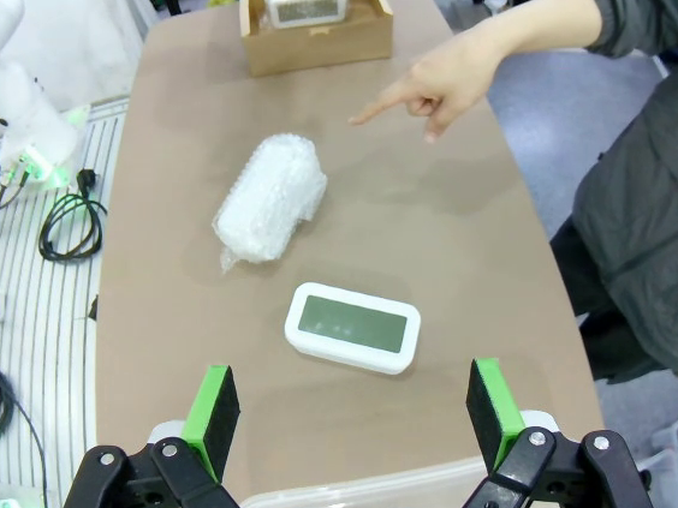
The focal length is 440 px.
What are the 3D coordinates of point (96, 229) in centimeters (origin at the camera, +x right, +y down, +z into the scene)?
(-44.9, -4.4, 72.5)

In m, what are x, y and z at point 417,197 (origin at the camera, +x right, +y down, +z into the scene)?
(0.103, -0.074, 0.566)

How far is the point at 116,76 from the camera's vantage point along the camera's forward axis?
1771 mm

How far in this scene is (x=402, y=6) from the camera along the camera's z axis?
77.2 centimetres

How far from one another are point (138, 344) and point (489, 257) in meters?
0.447

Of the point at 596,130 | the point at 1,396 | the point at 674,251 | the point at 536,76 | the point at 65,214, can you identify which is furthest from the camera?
the point at 536,76

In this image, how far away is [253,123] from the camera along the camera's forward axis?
25.20 inches

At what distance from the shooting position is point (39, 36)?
55.42 inches

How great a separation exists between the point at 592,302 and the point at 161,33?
39.64 inches

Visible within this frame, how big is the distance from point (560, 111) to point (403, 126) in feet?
5.424

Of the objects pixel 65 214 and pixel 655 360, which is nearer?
pixel 655 360

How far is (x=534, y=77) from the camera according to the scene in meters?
1.956

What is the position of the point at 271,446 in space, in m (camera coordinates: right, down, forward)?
(-0.073, 0.207, 0.436)

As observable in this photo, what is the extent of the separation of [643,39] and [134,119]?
77.2 cm

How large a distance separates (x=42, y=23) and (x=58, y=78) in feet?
1.062

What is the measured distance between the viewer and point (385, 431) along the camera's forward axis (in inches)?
17.22

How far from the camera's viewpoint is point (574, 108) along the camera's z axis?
6.109 feet

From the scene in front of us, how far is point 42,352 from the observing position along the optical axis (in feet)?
2.066

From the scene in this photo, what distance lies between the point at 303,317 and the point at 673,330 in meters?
0.508

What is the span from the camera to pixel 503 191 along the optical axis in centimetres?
56.3

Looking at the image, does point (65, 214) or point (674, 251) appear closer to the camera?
point (674, 251)

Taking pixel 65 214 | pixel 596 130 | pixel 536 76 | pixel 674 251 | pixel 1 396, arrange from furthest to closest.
pixel 536 76 → pixel 596 130 → pixel 65 214 → pixel 1 396 → pixel 674 251

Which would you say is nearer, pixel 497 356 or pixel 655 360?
pixel 497 356
